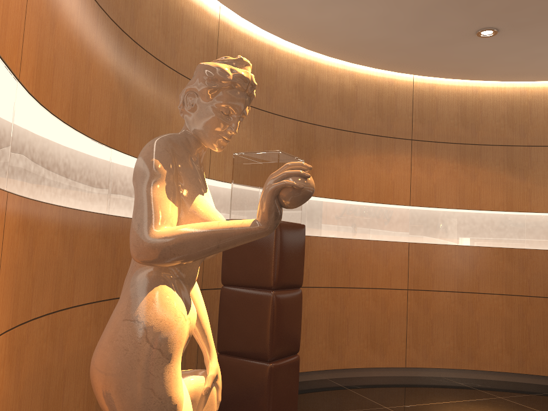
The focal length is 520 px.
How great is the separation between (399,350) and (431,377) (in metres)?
0.48

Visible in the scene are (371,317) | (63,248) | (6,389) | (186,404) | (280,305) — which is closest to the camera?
(186,404)

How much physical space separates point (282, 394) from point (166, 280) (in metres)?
2.68

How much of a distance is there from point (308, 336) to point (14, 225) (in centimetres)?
374

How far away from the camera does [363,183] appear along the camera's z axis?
5.64 meters

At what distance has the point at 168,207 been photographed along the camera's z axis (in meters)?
1.24

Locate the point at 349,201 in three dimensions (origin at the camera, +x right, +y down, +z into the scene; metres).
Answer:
(0.80, -0.04, 5.55)

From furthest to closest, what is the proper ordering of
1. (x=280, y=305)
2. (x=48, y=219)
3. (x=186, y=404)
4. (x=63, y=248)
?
(x=280, y=305), (x=63, y=248), (x=48, y=219), (x=186, y=404)

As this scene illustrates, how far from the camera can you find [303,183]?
3.82 ft

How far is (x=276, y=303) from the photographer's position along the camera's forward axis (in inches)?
142

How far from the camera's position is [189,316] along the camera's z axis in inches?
50.9

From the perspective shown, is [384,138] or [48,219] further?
[384,138]

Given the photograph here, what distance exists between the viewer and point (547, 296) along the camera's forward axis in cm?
570

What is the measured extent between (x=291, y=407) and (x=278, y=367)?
0.39 meters

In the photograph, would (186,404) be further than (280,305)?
No

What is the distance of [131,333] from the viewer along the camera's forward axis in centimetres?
119

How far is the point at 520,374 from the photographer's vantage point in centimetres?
573

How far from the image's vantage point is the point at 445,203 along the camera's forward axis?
5.86 metres

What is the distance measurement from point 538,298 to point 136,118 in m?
4.70

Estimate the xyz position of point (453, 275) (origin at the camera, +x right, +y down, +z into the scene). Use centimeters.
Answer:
(199, 78, 580)

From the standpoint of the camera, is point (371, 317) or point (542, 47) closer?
point (542, 47)

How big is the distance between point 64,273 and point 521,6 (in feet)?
12.7

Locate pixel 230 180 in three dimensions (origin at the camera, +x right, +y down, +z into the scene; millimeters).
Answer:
(-383, -222, 4573)
